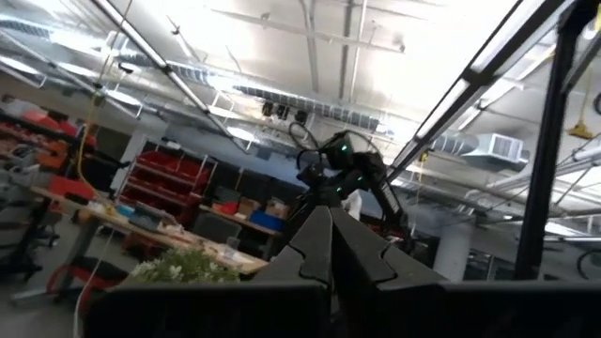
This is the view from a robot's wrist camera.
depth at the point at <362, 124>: 4.03 m.
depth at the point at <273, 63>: 3.81 m.
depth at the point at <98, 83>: 4.92 m.
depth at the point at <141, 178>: 4.98 m.
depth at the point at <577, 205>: 3.98 m.
